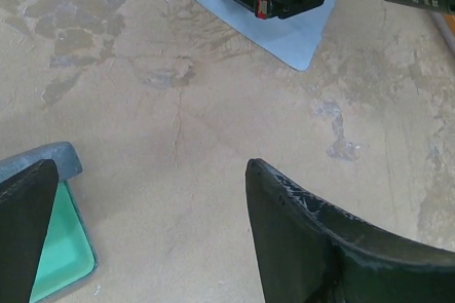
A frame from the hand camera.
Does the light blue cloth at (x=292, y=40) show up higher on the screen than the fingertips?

yes

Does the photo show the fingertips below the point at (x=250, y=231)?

no

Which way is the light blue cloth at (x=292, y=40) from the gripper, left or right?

right

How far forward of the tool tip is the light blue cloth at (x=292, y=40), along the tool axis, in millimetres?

208

